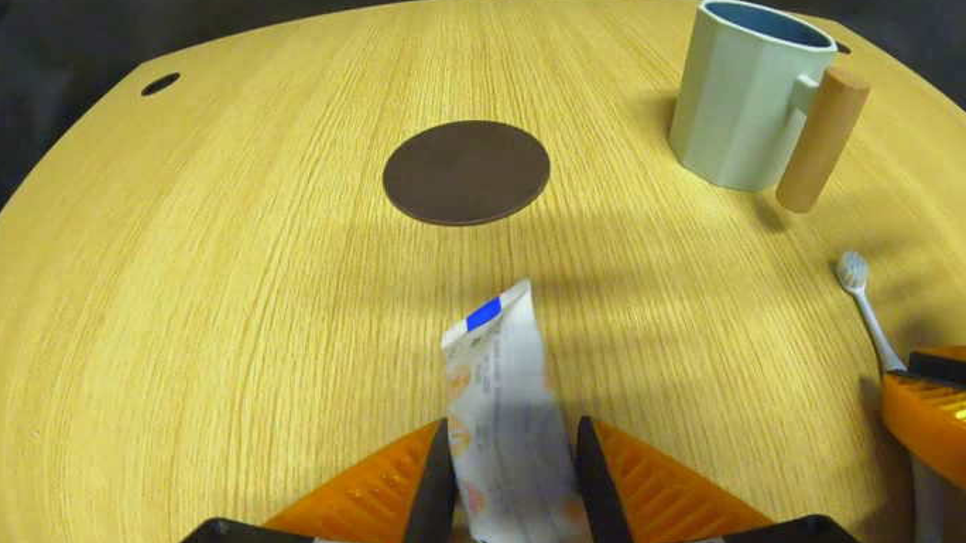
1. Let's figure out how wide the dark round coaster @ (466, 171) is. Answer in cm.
around 9.2 centimetres
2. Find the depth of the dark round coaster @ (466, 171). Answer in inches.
around 9.5 inches
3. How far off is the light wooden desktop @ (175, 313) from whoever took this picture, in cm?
around 18.1 centimetres
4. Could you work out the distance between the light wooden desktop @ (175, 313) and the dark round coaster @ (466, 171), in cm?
around 17.9 centimetres
